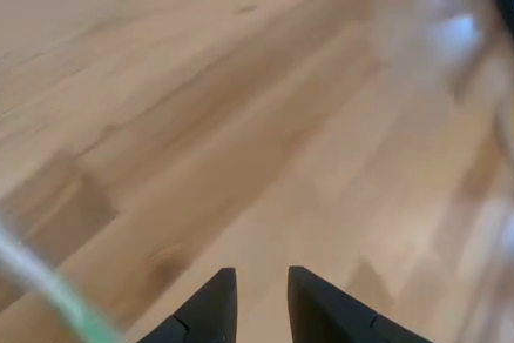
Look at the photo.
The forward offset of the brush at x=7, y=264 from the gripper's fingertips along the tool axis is 4.1 centimetres.
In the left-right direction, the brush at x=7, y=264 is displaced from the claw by 10.2 centimetres left.
